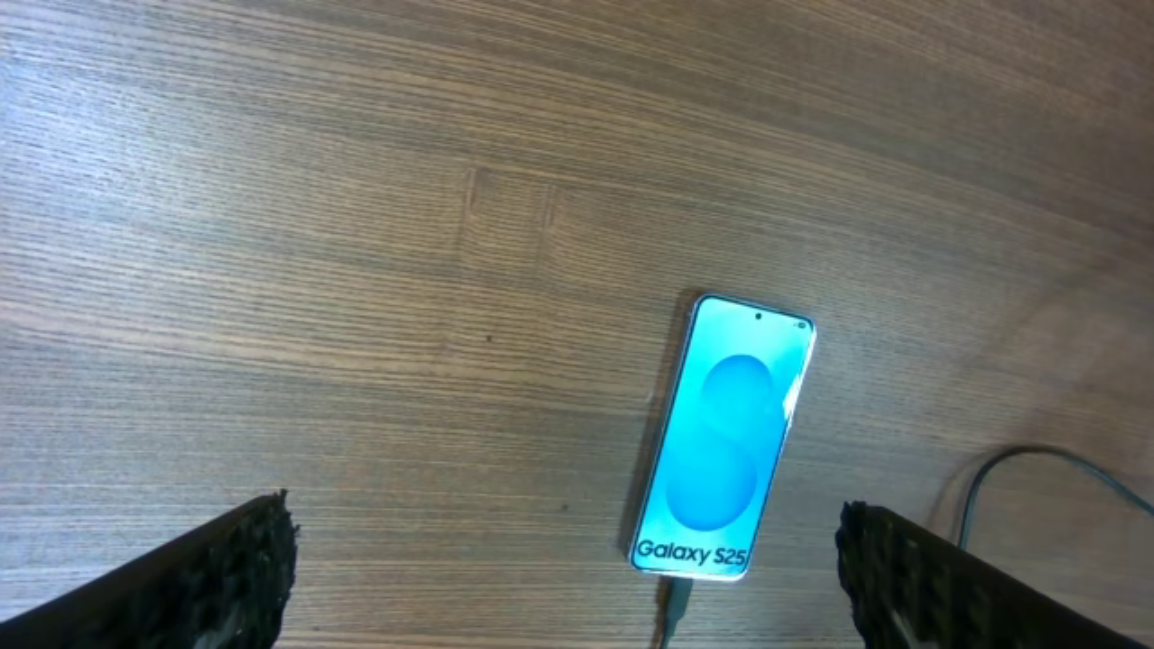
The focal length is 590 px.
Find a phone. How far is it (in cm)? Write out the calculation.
Position in the image: (747, 350)
Edge pixels: (687, 576), (759, 304)
Size in the image = √((759 - 687)² + (576 - 304)²) = 281 px
True size ≈ 14.7 cm
Distance from the camera = focal length × true size / size in the image = 590 × 14.7 / 281 = 30.9 cm
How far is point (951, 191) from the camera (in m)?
0.325
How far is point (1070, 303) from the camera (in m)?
0.362
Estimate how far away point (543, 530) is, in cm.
29.0
